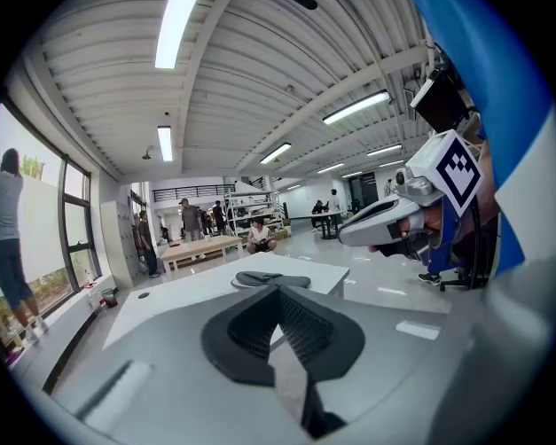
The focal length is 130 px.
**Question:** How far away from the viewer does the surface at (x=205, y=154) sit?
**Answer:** It's roughly 296.4 centimetres from the lens.

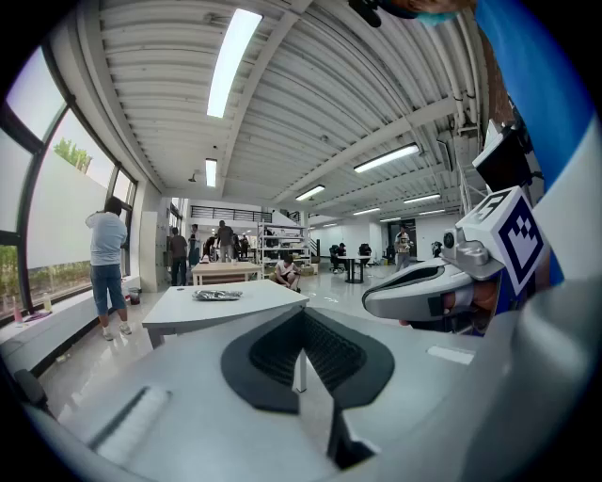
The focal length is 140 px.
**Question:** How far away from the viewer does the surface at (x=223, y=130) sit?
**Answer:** It's roughly 165.1 centimetres from the lens.

